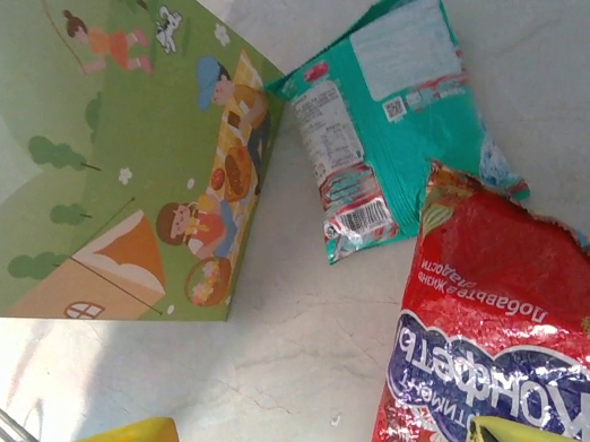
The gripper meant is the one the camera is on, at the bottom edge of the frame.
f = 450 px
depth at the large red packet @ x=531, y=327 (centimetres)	16.3
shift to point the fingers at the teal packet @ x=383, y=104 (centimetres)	right by 4.0, up by 4.5
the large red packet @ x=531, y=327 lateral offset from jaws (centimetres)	right by 7.8
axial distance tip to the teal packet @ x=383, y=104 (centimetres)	22.4
